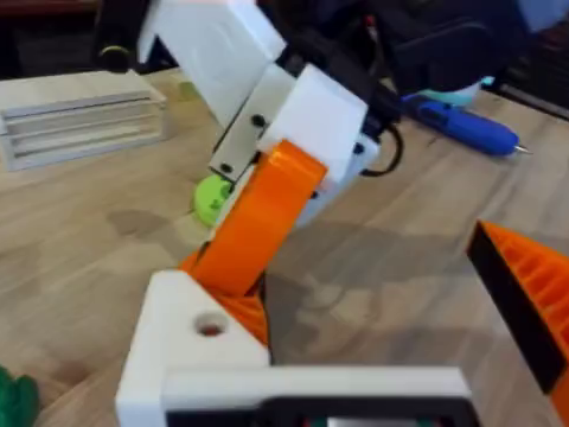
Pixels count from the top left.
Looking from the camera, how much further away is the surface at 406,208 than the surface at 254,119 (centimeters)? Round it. 29 cm
